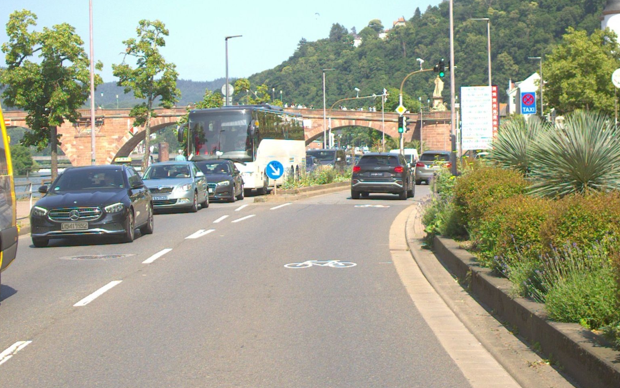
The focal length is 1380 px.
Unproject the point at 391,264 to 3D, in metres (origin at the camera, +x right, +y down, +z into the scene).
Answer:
(1.12, 0.97, 19.03)

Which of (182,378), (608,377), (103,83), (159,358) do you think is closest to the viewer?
(608,377)

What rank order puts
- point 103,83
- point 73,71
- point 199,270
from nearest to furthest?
1. point 199,270
2. point 103,83
3. point 73,71

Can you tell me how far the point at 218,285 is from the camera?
16779 mm

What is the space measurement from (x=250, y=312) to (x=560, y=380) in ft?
16.7

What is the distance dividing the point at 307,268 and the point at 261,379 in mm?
9332

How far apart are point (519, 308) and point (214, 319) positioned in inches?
119

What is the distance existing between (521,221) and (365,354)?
310 centimetres

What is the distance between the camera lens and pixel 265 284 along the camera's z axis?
16.6 meters

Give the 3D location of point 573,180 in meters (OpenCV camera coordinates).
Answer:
(3.03, -0.15, 15.90)

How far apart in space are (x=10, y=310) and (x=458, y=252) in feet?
19.9

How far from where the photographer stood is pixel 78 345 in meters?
11.5

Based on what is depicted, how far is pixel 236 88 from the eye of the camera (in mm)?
66188

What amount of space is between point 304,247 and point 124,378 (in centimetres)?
1384

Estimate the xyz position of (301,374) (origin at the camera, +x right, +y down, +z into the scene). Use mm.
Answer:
(-58, 1257, 9695)

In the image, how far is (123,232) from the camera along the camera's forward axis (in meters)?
25.2

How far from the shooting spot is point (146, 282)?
57.3 feet

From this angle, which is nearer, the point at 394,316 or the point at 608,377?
the point at 608,377

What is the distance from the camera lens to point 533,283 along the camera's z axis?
11.5m

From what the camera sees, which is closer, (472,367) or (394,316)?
(472,367)

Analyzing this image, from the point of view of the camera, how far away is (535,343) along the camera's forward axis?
10.6 meters

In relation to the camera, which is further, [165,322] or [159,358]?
[165,322]

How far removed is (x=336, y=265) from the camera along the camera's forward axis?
19144mm
